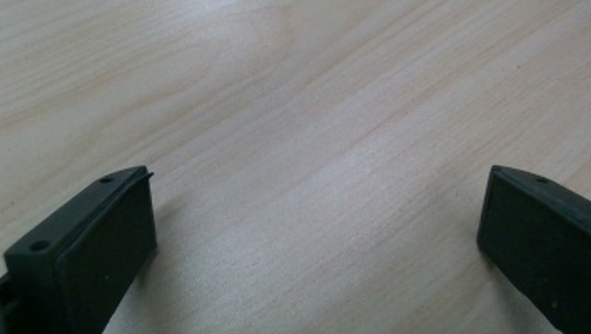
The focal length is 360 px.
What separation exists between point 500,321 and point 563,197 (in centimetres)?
4.1

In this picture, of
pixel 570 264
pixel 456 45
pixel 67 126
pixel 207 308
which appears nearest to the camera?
pixel 570 264

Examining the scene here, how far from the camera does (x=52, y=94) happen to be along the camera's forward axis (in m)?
0.122

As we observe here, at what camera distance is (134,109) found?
0.120 m

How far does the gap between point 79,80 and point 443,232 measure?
0.130 metres

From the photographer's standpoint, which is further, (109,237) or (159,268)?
(159,268)

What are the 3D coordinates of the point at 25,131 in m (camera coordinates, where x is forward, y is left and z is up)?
(0.115, 0.090, 0.012)

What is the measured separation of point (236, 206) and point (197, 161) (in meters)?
0.020

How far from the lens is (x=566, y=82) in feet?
0.427

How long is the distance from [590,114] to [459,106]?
4.3 centimetres

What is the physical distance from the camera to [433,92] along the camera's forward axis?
12.7 cm

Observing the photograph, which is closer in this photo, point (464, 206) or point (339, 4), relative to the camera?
point (464, 206)

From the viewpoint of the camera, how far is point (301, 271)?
0.325 feet

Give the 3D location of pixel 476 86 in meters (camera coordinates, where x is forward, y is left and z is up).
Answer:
(0.128, -0.063, 0.028)

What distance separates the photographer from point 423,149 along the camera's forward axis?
116 mm

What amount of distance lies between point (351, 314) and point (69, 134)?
103 mm

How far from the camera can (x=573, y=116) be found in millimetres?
124

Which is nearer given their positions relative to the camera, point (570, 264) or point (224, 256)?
point (570, 264)

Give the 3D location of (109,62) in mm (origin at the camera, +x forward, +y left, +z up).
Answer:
(129, 68, 38)

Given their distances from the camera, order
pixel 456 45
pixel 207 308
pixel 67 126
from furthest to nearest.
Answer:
pixel 456 45, pixel 67 126, pixel 207 308

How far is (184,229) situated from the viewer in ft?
0.338

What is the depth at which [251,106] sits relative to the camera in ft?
0.400
